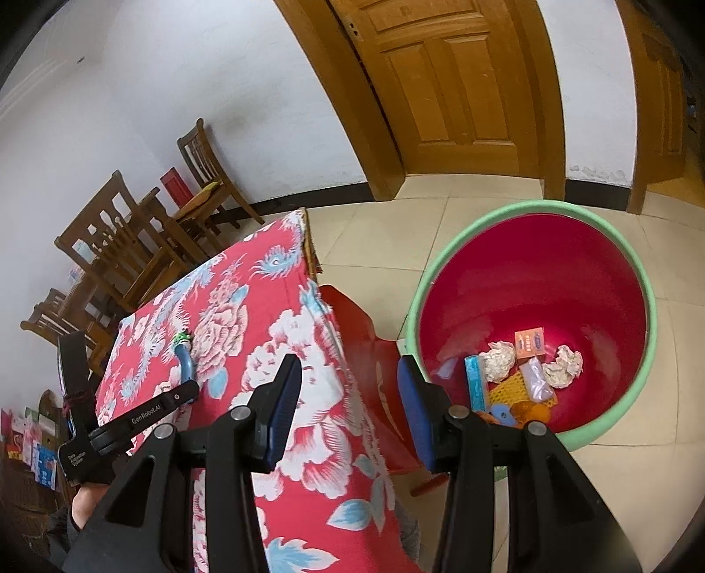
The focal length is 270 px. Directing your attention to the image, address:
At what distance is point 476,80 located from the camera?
833 millimetres

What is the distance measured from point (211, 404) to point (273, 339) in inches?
3.92

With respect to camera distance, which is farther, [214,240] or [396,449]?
[214,240]

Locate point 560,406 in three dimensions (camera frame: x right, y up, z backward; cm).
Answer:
(30.4, -16.6, -27.8)

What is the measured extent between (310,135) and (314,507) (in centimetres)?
148.4

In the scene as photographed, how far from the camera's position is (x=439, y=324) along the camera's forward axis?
0.296 m

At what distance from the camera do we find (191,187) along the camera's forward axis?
1928 millimetres

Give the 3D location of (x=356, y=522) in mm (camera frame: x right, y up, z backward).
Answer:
(4, -148, -127)

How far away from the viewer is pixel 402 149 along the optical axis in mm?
1360

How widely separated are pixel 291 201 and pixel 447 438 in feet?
6.022

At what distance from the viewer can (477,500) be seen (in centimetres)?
4.3

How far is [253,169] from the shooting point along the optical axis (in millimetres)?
1620

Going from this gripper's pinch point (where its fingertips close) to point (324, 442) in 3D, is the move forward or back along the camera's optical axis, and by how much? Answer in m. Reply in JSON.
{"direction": "forward", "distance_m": 0.044}

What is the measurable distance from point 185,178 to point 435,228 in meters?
2.092

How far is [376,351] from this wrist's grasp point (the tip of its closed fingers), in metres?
0.361

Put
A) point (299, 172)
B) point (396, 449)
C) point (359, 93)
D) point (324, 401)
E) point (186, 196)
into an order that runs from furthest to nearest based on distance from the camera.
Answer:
1. point (186, 196)
2. point (299, 172)
3. point (359, 93)
4. point (396, 449)
5. point (324, 401)

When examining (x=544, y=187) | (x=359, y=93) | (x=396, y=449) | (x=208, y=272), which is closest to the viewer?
(x=396, y=449)

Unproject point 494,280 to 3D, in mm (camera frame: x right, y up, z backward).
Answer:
(184, 15, -311)

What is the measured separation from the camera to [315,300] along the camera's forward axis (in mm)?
272

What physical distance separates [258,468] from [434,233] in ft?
3.754

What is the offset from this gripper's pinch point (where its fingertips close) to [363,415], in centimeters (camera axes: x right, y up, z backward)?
(1.0, -6.5, -7.8)

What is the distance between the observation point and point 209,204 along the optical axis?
1.498 meters

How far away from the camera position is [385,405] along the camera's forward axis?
41.8 centimetres

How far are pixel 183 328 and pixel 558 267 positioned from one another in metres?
0.529

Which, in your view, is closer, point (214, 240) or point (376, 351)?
point (376, 351)

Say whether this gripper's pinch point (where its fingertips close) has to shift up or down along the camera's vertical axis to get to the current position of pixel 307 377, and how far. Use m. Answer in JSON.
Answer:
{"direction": "down", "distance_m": 0.035}

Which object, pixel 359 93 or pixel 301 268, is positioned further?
pixel 359 93
